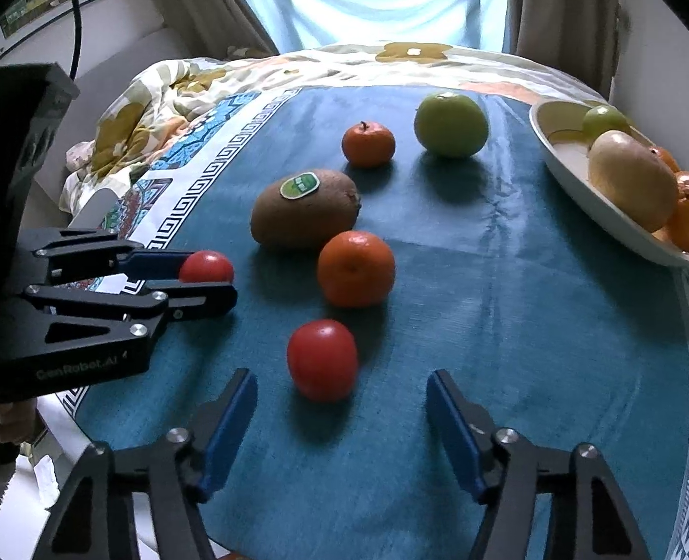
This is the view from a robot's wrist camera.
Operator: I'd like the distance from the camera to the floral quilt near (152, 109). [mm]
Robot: 744 mm from the camera.
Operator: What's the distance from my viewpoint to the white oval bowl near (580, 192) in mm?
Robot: Around 140 mm.
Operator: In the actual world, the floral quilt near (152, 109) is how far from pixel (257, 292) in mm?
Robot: Roughly 1016 mm.
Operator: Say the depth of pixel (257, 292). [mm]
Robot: Its depth is about 166 mm.
